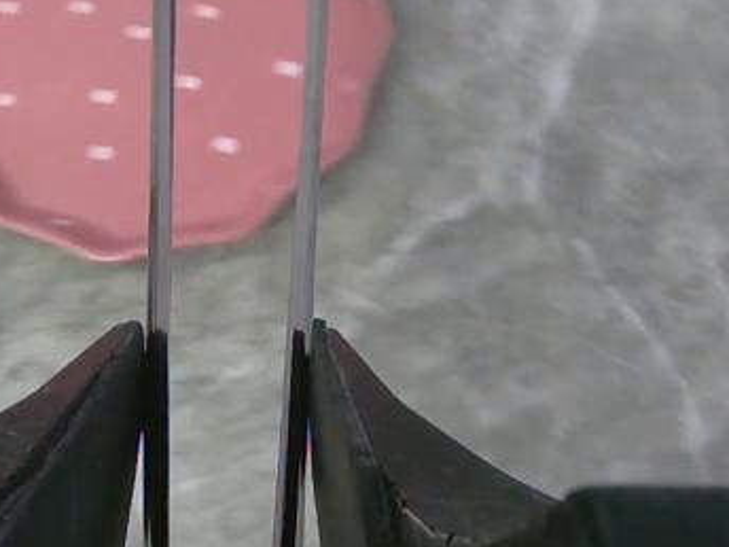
Horizontally, the pink dotted plate @ (68, 58) is offset from the gripper to the left.
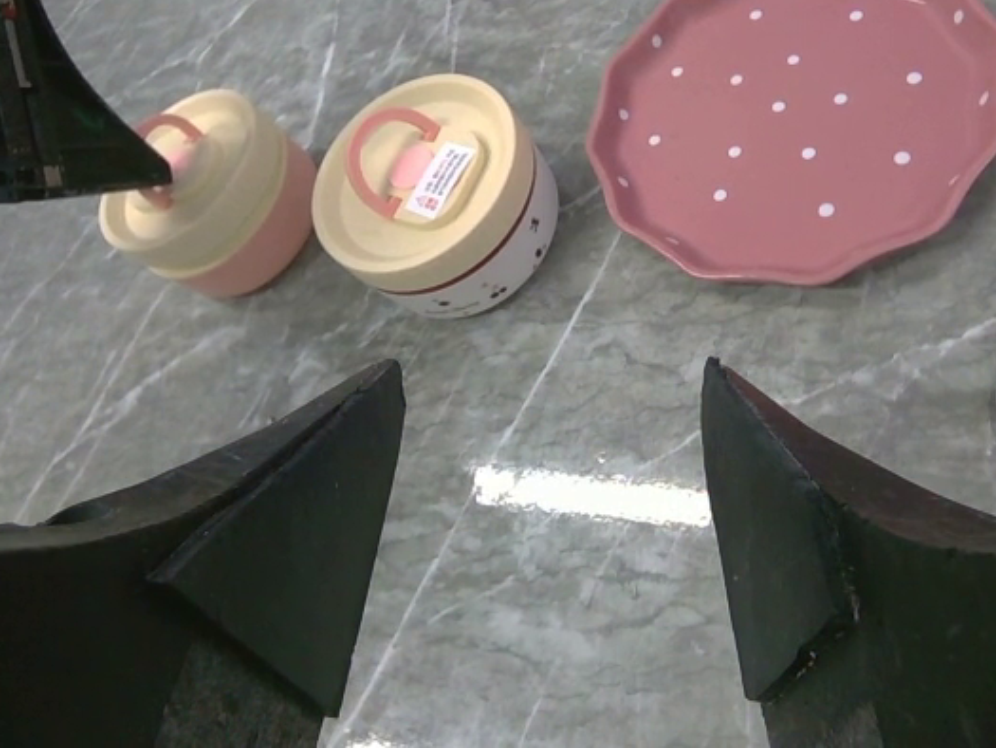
Horizontally, the small printed label @ (442, 173) is offset from the gripper to the left.
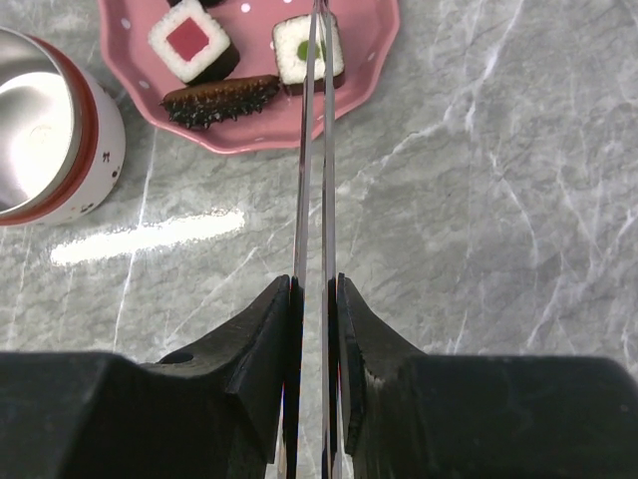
Horizontally, the food is offset from the gripper to the left.
